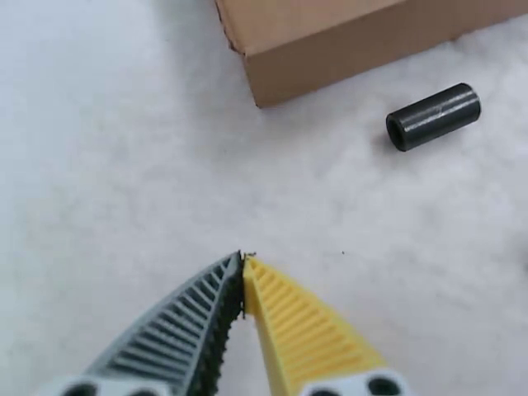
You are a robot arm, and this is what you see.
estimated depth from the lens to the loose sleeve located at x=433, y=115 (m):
0.156
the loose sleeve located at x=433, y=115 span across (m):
0.017
